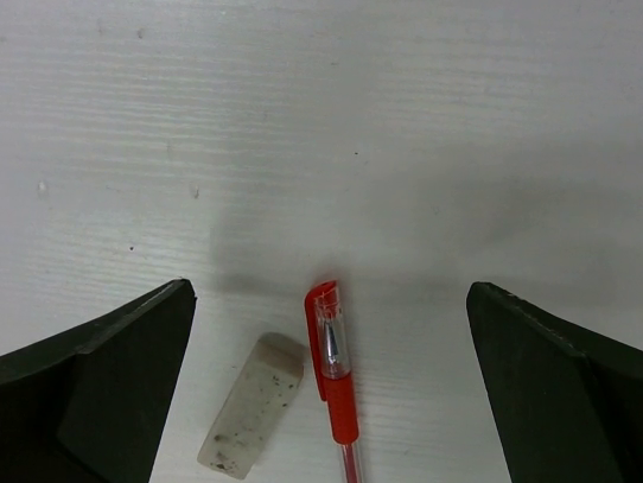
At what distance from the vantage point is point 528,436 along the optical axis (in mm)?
104

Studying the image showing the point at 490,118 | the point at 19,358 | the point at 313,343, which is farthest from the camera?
the point at 313,343

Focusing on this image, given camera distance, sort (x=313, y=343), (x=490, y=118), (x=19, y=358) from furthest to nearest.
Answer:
(x=313, y=343) → (x=490, y=118) → (x=19, y=358)

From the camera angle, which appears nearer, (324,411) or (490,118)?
(490,118)

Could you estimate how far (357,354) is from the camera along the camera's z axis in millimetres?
174

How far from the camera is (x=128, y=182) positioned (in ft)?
0.509

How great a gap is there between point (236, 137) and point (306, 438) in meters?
0.120

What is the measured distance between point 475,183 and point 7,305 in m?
0.173

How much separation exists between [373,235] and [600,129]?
7.9 centimetres

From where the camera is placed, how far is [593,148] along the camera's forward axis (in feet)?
0.474

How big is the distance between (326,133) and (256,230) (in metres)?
0.040

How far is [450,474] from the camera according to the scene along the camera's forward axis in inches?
7.52

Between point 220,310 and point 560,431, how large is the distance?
11.6cm

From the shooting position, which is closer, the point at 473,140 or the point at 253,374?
the point at 473,140

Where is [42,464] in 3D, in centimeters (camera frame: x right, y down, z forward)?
(-4.5, 3.6, 7.6)

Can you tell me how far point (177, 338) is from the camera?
13.8 centimetres

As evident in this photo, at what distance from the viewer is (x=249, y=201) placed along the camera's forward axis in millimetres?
155

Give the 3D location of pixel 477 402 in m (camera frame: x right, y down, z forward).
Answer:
(0.059, 0.061, 0.178)

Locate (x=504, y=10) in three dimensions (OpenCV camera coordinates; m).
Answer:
(0.053, -0.067, 0.132)

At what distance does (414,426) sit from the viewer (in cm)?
18.3

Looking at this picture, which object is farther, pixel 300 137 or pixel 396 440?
pixel 396 440

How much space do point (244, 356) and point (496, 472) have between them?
0.112m

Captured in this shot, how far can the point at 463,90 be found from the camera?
0.140 metres
